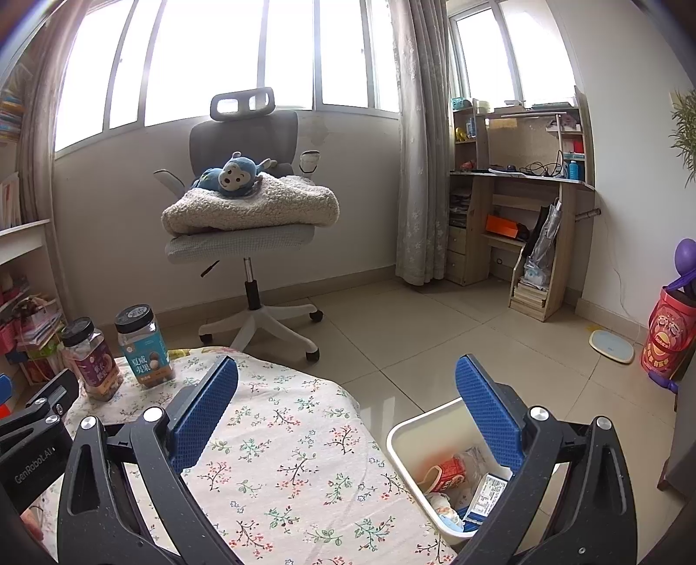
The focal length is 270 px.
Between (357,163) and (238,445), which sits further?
(357,163)

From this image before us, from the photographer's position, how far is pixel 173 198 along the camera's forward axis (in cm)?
107.0

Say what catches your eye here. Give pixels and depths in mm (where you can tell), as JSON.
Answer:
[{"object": "wooden desk", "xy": [522, 209], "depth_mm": 1348}, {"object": "red wrapper", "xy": [450, 472], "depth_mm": 380}, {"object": "white trash bin", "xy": [413, 439], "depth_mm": 372}, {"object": "scale", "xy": [611, 346]}]

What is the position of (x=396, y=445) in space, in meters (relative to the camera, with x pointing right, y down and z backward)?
(0.075, 0.250, -0.357)

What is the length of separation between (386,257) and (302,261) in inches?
21.78

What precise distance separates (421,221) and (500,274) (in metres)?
0.775

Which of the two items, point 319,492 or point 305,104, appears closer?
point 319,492

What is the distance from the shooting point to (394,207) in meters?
1.644

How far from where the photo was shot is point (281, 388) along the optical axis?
46.2 cm

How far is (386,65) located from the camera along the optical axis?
53.05 inches

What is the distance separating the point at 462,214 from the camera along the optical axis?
4.882 ft

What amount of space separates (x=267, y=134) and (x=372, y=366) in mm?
1077

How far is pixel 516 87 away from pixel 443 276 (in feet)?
4.797

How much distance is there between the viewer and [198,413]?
2.69 inches

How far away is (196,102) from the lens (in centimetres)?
98.5

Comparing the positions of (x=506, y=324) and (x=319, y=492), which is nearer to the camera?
(x=319, y=492)

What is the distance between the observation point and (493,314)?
122.1 centimetres

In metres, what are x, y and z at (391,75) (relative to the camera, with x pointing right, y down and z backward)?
(0.292, -1.409, -1.389)
